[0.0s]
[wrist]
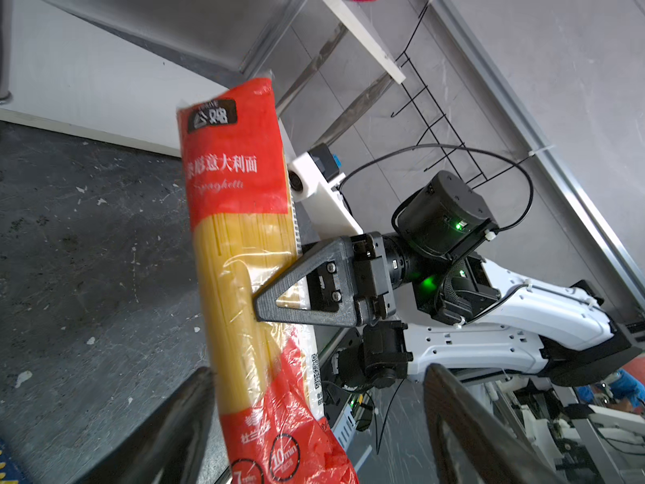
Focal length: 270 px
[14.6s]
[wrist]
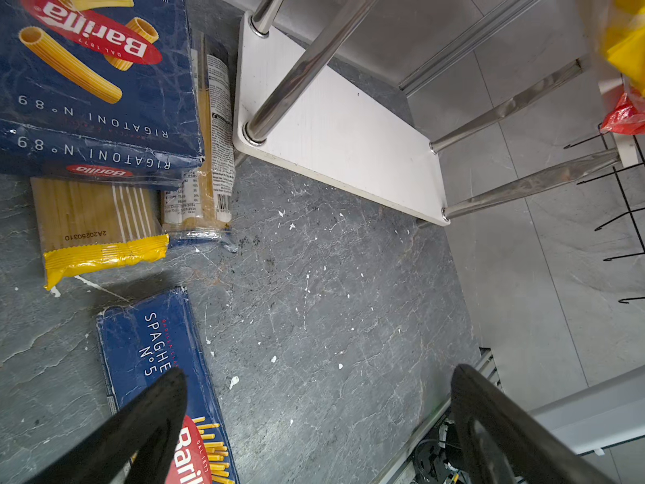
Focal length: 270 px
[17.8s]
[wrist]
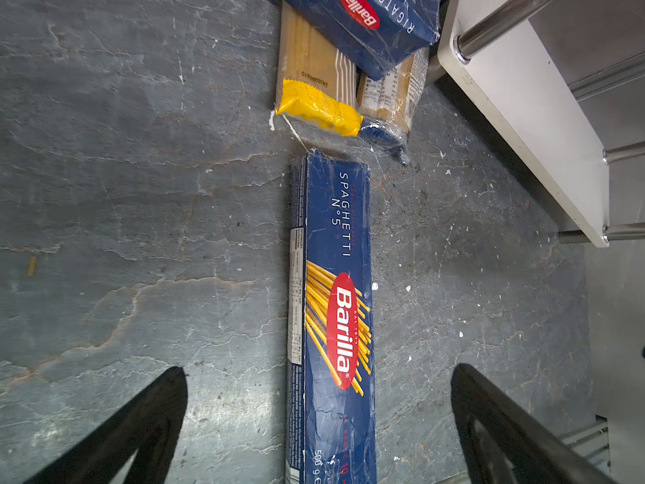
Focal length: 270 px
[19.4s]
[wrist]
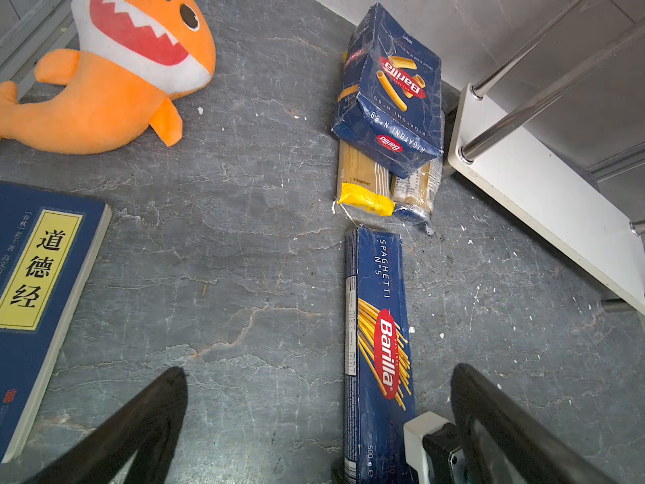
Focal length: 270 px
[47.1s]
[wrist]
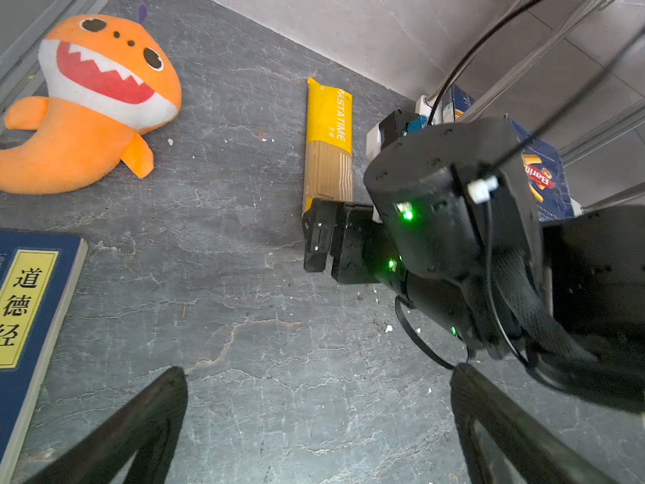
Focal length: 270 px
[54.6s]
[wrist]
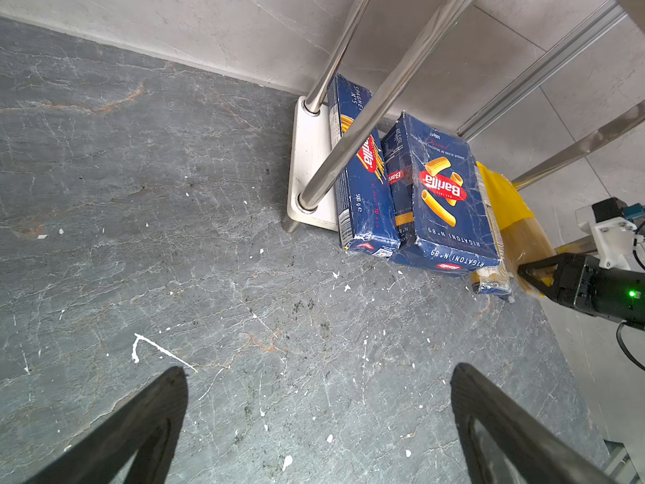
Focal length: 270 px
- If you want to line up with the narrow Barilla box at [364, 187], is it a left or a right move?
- Right.
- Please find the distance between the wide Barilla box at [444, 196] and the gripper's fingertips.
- Approximately 13.5 inches.
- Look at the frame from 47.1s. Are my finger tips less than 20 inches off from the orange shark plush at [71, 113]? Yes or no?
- Yes.
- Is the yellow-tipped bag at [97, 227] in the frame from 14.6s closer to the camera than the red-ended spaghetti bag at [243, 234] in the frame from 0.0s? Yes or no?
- No.
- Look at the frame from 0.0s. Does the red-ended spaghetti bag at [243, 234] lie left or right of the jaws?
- Left.
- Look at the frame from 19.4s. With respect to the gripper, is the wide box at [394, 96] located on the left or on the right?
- Right.
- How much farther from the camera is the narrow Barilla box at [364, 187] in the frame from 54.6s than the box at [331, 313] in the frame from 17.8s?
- 4.8 inches.
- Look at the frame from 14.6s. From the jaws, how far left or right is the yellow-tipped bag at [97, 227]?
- 7.4 inches to the left.
